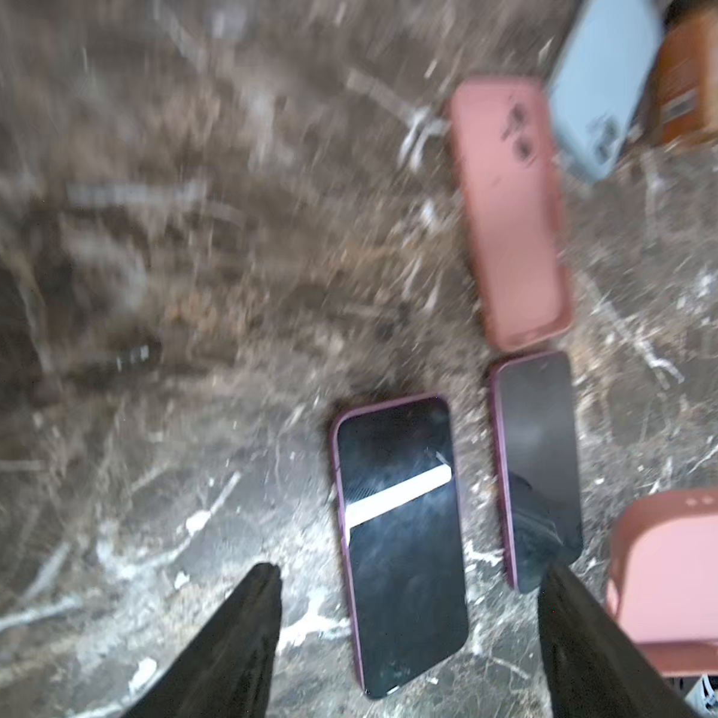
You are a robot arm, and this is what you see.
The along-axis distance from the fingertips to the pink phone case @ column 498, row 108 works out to 22.7cm.
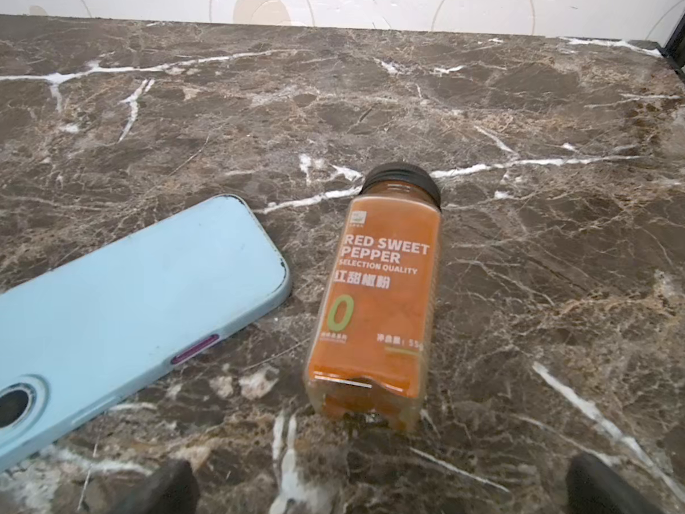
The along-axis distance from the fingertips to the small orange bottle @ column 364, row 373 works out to 3.5cm.
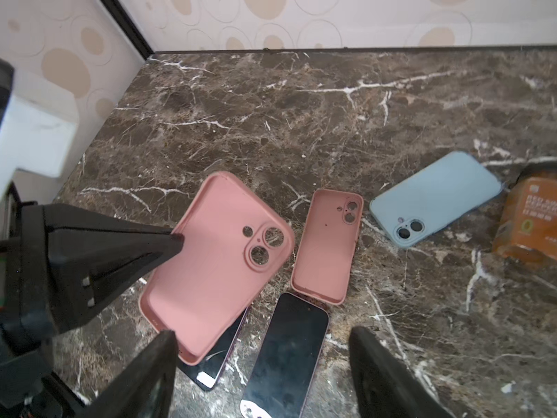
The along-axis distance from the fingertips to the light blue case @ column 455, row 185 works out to 22.6cm.
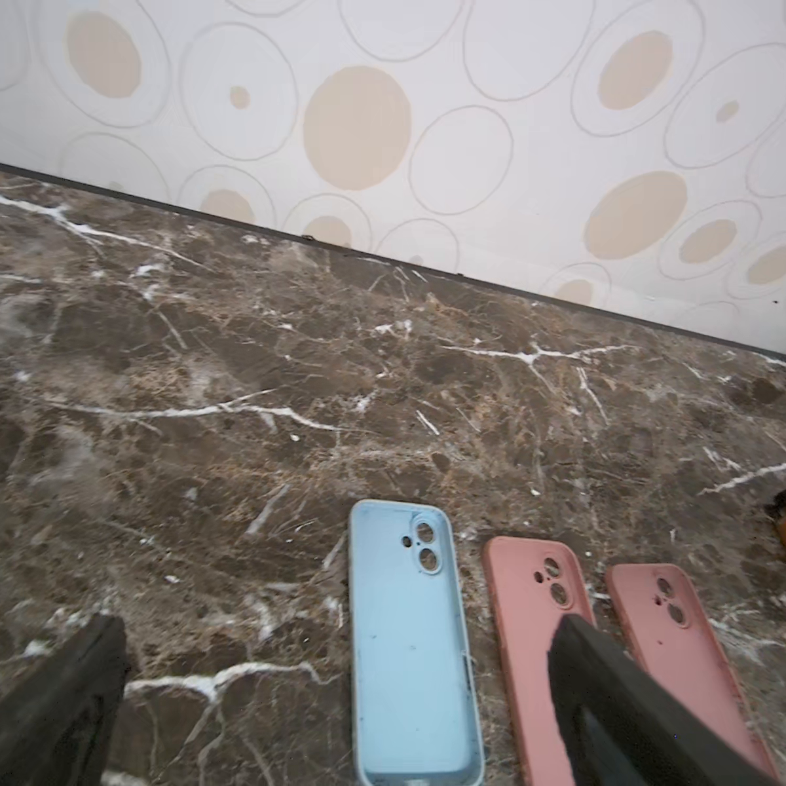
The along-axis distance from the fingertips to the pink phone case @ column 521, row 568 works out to 17.1cm.
